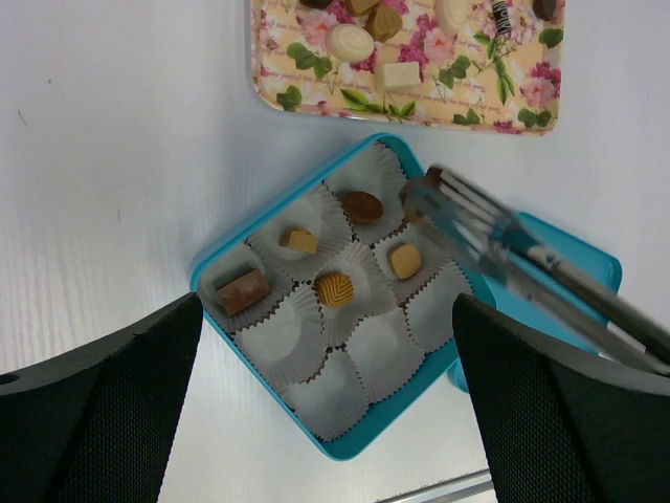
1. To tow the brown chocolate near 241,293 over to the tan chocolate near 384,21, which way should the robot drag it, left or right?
Right
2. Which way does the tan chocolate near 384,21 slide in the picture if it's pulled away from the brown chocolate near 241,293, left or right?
Right
